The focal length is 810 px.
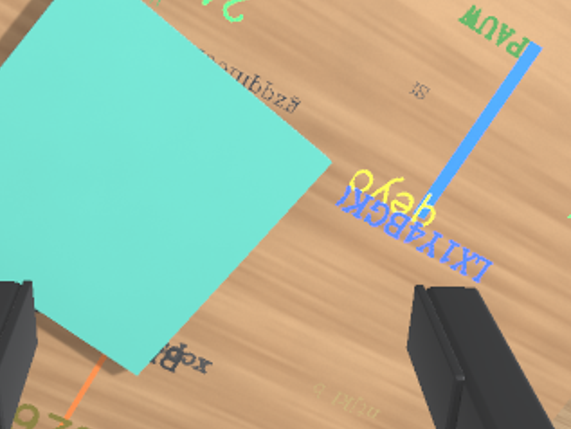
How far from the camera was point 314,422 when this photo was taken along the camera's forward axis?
0.284 metres

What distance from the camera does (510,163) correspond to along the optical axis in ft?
0.856

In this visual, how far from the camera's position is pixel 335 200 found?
0.253m

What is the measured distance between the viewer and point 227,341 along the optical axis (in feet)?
0.868

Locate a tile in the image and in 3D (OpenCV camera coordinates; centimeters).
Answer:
(110, 172), at (-5.0, -1.2, 22.9)

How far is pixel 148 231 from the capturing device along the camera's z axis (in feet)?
0.784

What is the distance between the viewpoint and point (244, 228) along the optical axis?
0.804 feet

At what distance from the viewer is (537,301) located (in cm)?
28.3

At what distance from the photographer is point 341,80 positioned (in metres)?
0.239
